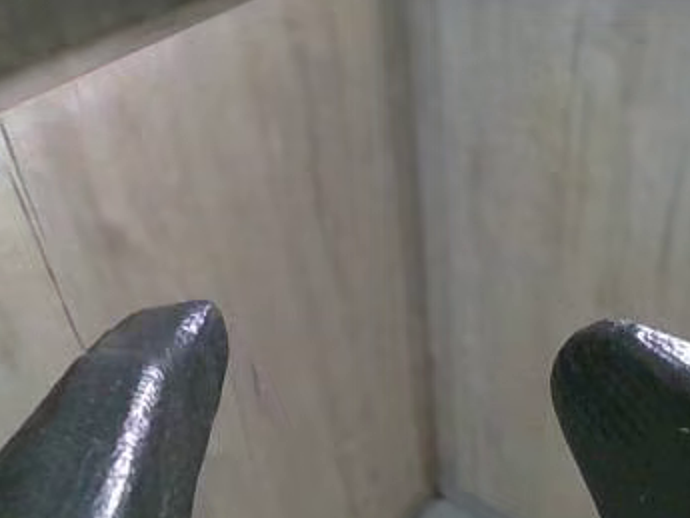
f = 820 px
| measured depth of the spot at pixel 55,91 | 46.8 cm. |
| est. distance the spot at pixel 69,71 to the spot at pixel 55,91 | 1.5 cm. |
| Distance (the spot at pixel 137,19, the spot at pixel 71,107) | 6.8 cm. |
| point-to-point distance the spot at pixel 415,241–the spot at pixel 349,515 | 31.9 cm. |
